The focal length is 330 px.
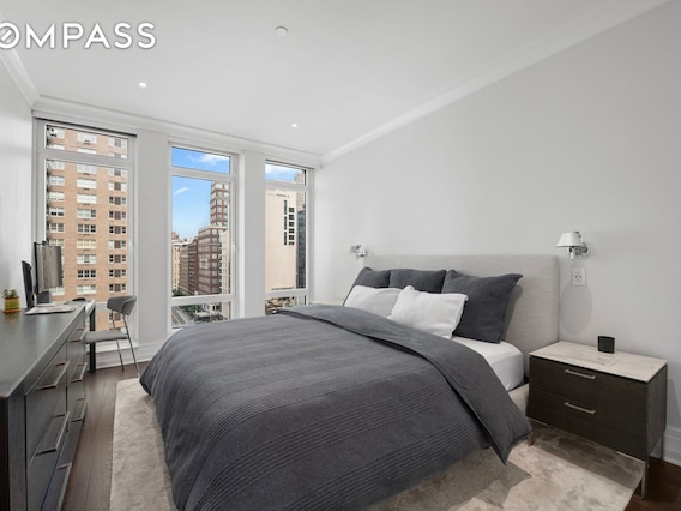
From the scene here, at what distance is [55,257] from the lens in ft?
9.28

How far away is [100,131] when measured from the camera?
3724mm

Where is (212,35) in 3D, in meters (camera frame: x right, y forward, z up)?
(-0.95, 2.39, 1.63)

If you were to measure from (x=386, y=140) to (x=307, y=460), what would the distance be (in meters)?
3.68

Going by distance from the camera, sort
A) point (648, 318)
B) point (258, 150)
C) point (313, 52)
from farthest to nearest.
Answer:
1. point (258, 150)
2. point (313, 52)
3. point (648, 318)

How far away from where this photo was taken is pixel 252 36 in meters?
2.42

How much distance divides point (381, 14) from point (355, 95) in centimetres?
109

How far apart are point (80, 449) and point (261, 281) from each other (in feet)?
9.59

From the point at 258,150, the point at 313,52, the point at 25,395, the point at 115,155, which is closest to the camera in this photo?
the point at 25,395

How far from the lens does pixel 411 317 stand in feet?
8.74

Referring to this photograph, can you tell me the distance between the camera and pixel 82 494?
164 centimetres

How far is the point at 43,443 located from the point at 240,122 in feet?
11.8

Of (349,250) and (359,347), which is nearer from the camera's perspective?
(359,347)

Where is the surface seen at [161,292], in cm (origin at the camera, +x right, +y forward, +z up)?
(-220, 392, -45)

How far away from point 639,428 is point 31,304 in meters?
3.99

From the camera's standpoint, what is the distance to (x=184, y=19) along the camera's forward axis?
7.28 ft

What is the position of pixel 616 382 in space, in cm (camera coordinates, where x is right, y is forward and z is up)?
(147, 184, -68)

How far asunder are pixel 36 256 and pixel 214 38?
221 cm

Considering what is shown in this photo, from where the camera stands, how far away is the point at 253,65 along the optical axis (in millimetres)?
2782

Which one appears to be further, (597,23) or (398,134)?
(398,134)

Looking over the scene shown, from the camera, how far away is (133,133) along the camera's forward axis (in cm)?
382

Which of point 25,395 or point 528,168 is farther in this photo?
point 528,168

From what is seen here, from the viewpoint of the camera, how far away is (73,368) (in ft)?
6.40
